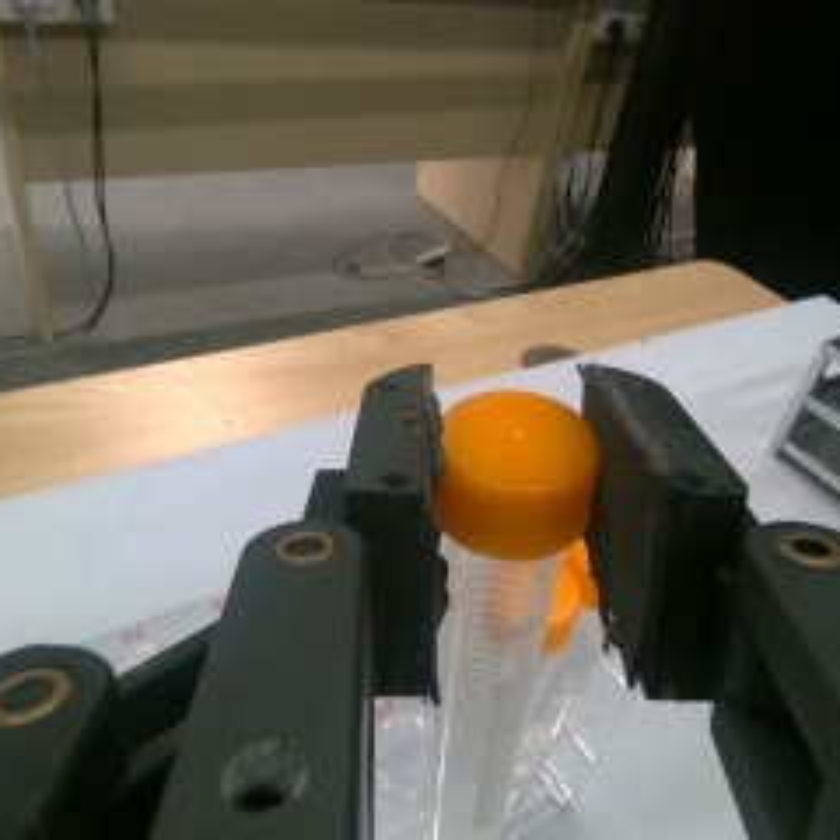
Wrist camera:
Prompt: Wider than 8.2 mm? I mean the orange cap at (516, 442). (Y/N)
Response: Y

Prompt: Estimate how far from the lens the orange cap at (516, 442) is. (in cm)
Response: 10

